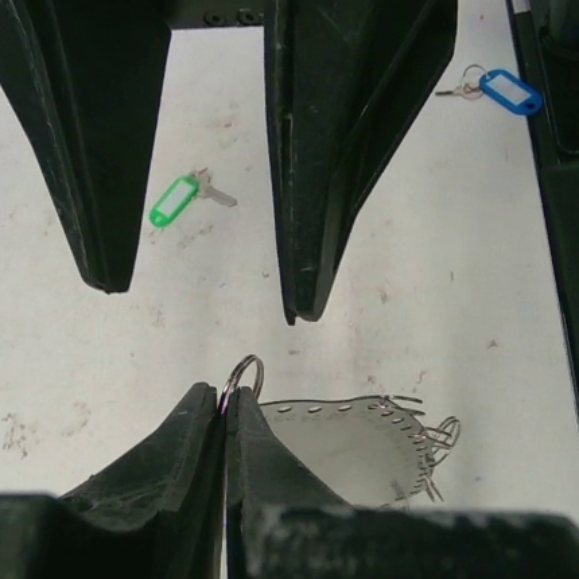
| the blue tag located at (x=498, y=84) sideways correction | Right by 17.9 cm. |
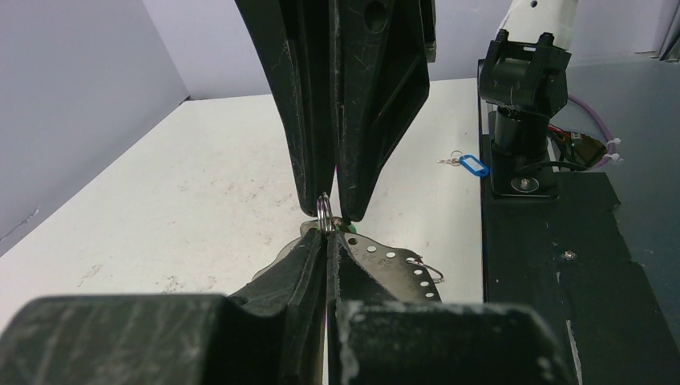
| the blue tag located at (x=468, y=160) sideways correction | Right by 18.3 cm. |
